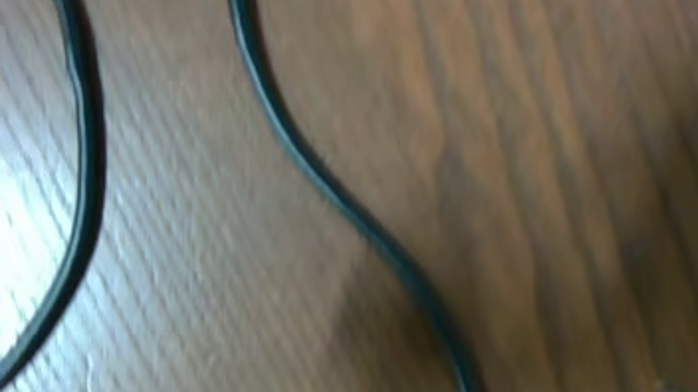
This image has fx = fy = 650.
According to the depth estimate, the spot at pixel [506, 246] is 18 centimeters from the camera.
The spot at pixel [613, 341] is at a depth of 18 centimeters.
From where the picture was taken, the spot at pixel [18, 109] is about 17 centimeters away.
